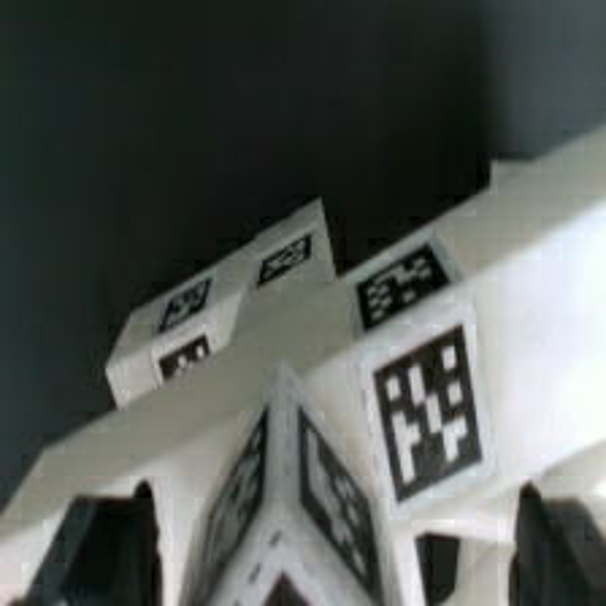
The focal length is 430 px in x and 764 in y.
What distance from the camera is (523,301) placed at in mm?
87

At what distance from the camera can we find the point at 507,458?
0.306ft

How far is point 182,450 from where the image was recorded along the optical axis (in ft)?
0.311

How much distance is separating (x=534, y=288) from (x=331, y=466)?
0.046 meters

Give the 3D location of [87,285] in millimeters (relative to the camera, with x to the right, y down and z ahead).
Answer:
(-99, -3, 193)

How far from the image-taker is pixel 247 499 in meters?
0.072

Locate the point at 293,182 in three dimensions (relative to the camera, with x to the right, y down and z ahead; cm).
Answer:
(-0.6, -2.8, 18.4)

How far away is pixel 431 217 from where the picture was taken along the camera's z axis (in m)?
0.187

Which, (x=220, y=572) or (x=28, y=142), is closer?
(x=220, y=572)

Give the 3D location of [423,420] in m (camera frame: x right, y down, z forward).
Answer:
(0.025, 0.015, 0.092)

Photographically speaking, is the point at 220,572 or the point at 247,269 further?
the point at 247,269

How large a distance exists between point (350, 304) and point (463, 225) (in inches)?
1.16

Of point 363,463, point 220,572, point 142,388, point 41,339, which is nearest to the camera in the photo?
point 220,572

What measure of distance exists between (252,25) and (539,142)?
0.123 metres

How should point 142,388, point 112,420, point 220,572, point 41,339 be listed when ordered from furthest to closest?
point 41,339
point 142,388
point 112,420
point 220,572

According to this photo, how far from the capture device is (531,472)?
3.70 inches

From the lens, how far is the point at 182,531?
0.320 feet

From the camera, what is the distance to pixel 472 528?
10.4 cm

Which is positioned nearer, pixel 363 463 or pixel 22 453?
pixel 363 463

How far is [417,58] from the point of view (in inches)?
6.88

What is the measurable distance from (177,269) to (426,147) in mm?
113

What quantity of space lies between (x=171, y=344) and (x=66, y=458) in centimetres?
5.2

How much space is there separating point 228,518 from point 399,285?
4.8 cm
